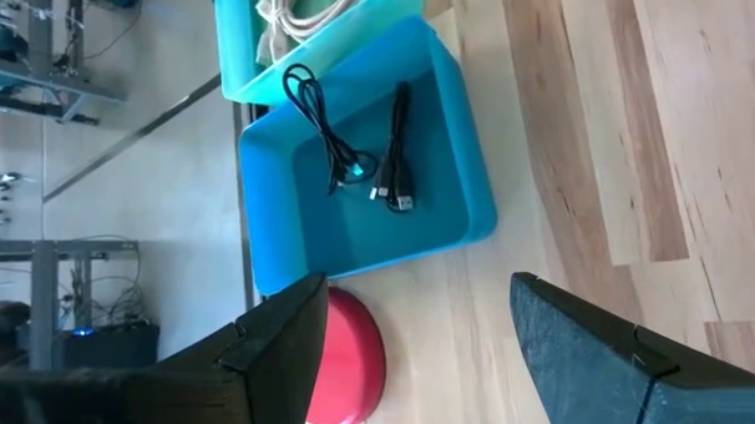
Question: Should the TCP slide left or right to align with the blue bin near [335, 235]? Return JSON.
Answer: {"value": "left"}

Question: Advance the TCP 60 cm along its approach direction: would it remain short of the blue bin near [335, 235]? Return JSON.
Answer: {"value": false}

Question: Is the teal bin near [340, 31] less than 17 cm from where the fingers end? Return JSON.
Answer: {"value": false}

